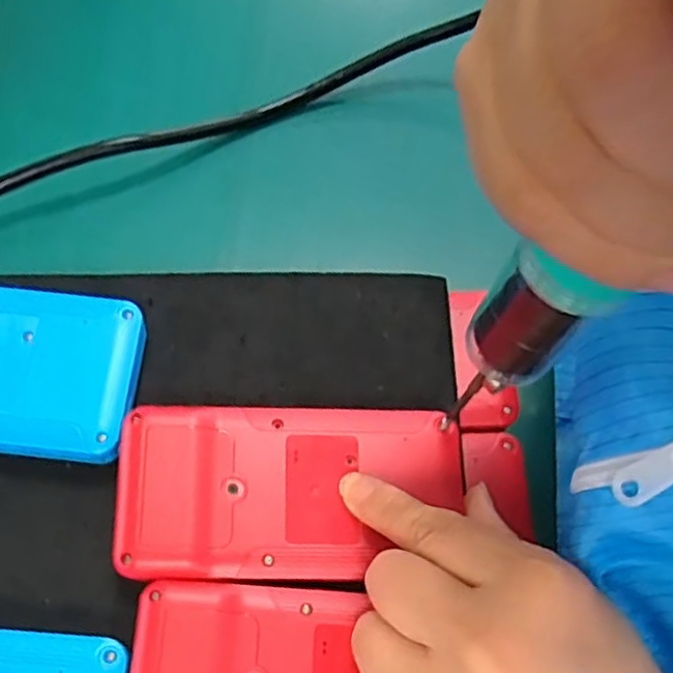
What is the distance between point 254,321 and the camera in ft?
0.92

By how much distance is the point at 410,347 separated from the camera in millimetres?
282

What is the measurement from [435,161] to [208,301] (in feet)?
0.54

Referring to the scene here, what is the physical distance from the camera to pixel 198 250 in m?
0.37

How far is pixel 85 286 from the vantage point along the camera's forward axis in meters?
0.28

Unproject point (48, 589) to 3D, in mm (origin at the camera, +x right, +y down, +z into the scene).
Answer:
(-102, 89, 223)

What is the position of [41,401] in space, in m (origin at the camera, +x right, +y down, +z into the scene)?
(-0.106, 0.024, 0.240)

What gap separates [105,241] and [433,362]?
18.3 cm

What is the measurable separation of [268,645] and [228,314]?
0.13 metres

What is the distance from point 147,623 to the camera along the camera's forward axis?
20.5 cm

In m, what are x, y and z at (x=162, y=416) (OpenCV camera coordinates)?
(-0.063, 0.030, 0.240)

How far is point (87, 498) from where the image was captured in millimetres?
243

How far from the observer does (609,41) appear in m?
0.11

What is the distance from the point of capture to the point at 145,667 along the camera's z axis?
199mm

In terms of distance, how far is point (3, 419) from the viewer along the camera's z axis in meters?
0.24
